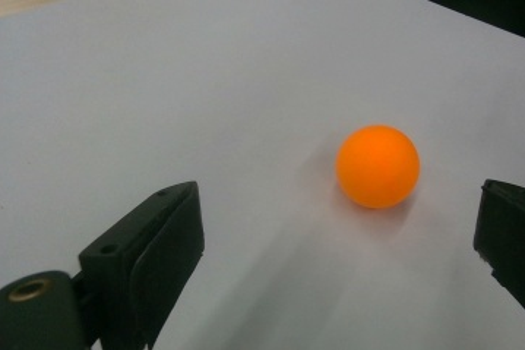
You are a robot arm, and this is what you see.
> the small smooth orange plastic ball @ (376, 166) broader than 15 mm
yes
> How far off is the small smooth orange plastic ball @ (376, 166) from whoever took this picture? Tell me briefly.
Looking through the camera, the small smooth orange plastic ball @ (376, 166) is about 138 mm away.
